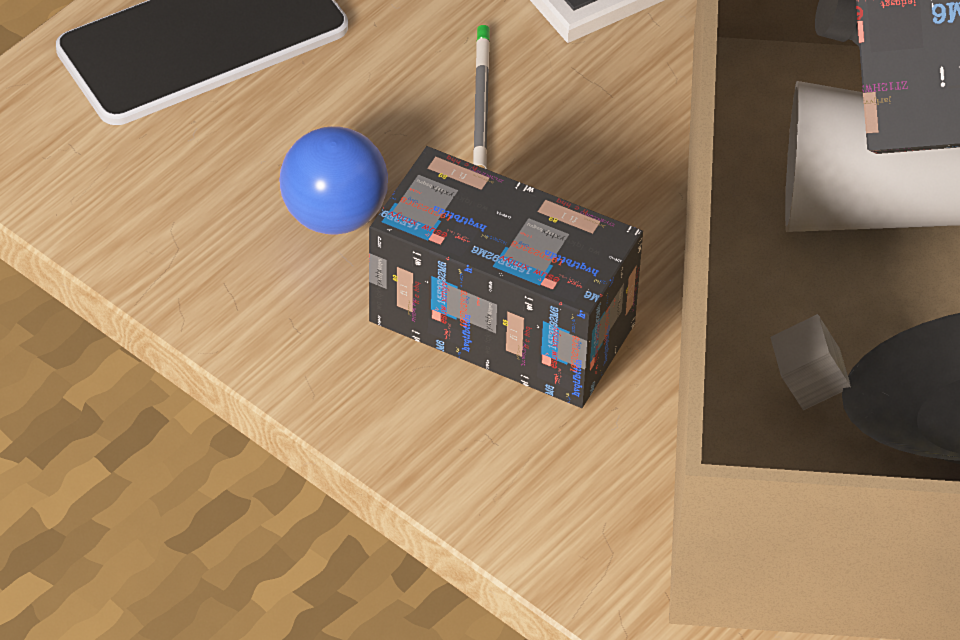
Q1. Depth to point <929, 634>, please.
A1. 1.70 m

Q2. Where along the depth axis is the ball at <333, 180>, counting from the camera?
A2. 1.82 m

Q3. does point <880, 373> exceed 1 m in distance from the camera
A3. yes

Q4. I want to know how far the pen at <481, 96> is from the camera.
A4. 1.92 m

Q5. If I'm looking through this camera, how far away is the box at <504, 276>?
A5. 1.75 m

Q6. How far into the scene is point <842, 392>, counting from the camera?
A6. 1.75 m

